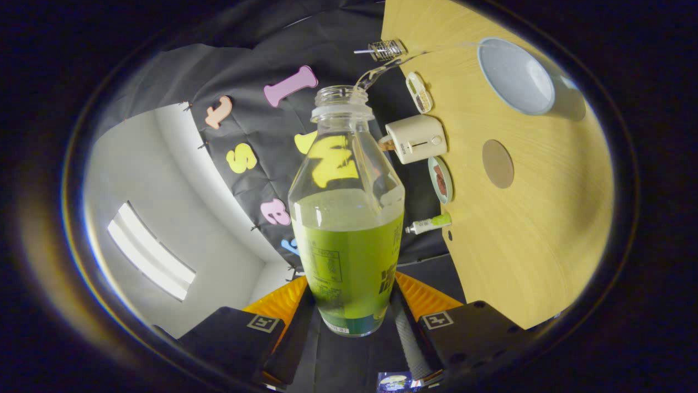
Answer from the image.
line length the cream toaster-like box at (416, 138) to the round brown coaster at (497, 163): 29.9 cm
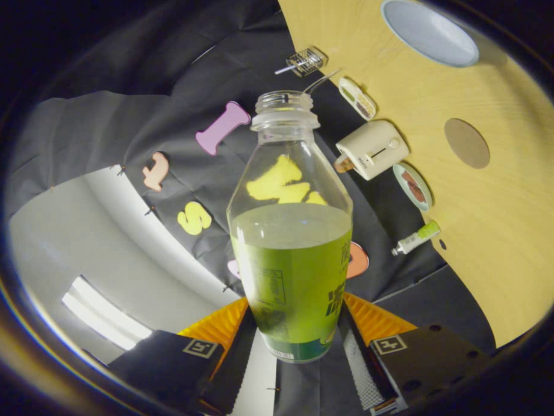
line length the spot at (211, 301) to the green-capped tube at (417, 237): 178.3 cm
